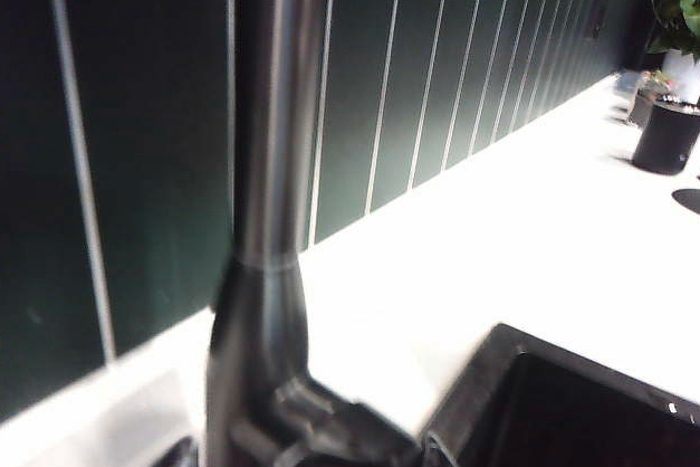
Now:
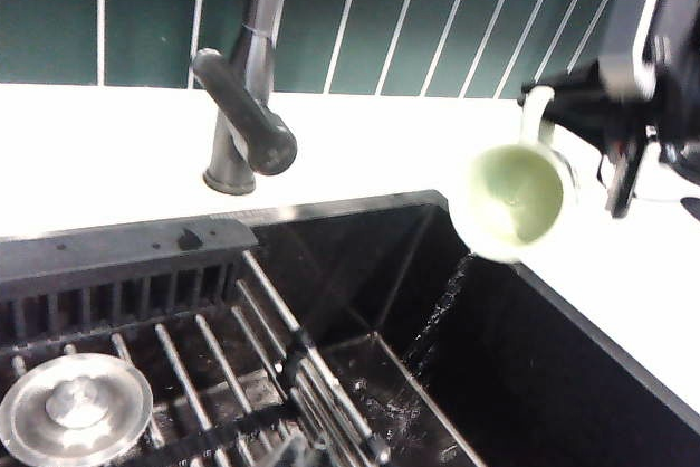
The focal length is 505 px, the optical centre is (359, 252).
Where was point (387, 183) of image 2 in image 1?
[445, 345]
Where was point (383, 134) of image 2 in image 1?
[383, 261]
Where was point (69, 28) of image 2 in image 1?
out of view
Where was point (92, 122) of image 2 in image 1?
out of view
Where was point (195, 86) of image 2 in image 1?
[120, 356]
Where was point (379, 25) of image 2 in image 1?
[358, 126]
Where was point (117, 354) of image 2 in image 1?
out of view
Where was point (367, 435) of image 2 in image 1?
out of view
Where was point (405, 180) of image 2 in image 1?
[457, 325]
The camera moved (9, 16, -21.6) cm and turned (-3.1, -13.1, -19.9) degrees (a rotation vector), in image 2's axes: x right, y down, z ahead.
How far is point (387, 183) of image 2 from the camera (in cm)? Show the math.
Match in image 1: (445, 345)
Lens distortion: small
With the camera's turn undone = (445, 345) rotated by (3.1, 13.1, 19.9) degrees = (532, 367)
Shift in y = 367 − 183 = 184 px
Pixels from centre = 367 − 252 = 115 px
Depth = (focal length × move down − pixels from centre × move ahead) ÷ shift = (505 × 16 − 115 × (-21.6)) ÷ 184 = (8080 − (-2484)) ÷ 184 = 10564 ÷ 184 = 57.4 cm
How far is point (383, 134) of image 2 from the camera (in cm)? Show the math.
Match in image 1: (383, 261)
Lens distortion: small
With the camera's turn undone = (383, 261) rotated by (3.1, 13.1, 19.9) degrees = (500, 262)
Shift in y = 262 − 134 = 128 px
Pixels from centre = 262 − 252 = 10 px
Depth = (focal length × move down − pixels from centre × move ahead) ÷ shift = (505 × 16 − 10 × (-21.6)) ÷ 128 = (8080 − (-216)) ÷ 128 = 8296 ÷ 128 = 64.8 cm
